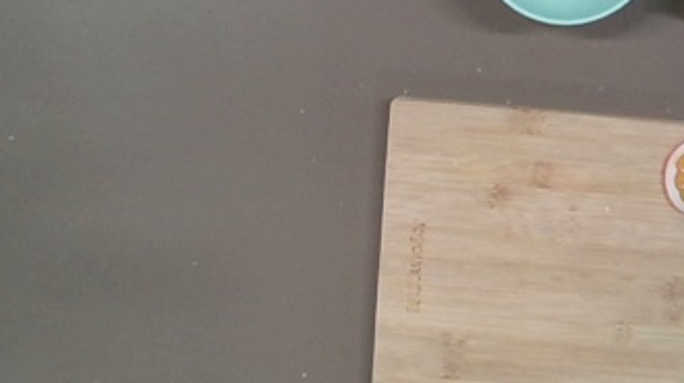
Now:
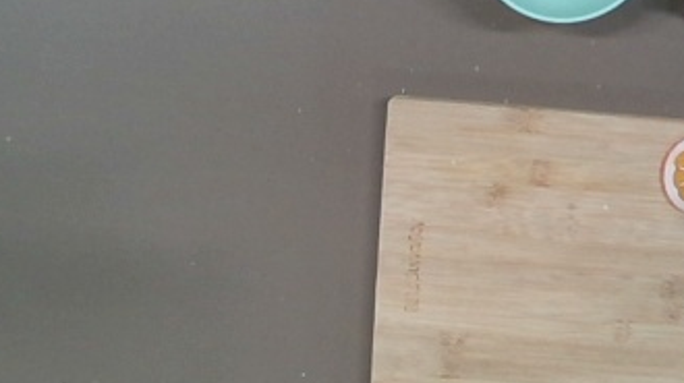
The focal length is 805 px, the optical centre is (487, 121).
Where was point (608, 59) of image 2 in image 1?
[610, 61]
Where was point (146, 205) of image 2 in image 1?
[148, 205]
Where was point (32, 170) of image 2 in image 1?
[34, 170]
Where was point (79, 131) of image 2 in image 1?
[82, 131]
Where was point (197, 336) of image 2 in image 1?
[199, 336]
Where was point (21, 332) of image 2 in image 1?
[23, 331]
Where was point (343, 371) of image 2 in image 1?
[344, 372]
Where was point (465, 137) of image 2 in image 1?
[467, 138]
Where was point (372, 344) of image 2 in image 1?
[373, 345]
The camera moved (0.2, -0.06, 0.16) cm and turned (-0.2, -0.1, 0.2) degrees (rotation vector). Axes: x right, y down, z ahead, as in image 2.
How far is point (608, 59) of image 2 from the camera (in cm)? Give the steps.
In image 1: (610, 61)
Lens distortion: small
Without the rotation = (610, 61) rotated by (0.2, 0.1, -0.2) degrees = (611, 58)
Disparity in x = 611 - 608 = 3 px, too small to triangulate
Depth ≈ 56.6 cm
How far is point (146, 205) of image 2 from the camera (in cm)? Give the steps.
In image 1: (148, 205)
Lens distortion: small
Without the rotation = (148, 205) rotated by (0.2, 0.1, -0.2) degrees = (150, 203)
Disparity in x = 150 - 146 = 4 px, too small to triangulate
Depth ≈ 59.1 cm
